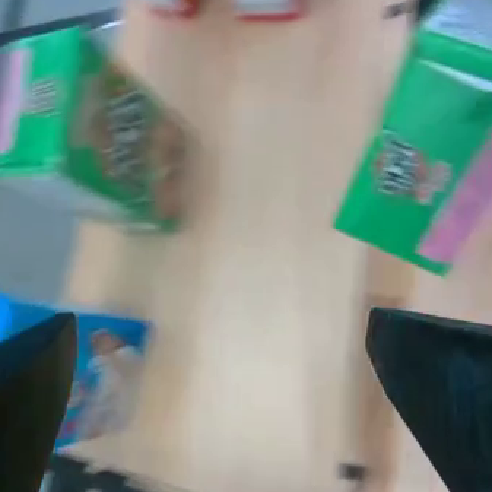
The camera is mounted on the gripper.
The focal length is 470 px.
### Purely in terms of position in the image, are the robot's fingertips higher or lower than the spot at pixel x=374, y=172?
Lower.

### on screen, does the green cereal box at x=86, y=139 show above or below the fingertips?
Above.

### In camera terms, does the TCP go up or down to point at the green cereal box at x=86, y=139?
Up.

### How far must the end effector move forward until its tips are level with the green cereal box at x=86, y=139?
About 133 millimetres.

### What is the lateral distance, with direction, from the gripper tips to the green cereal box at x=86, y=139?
Left 54 millimetres.

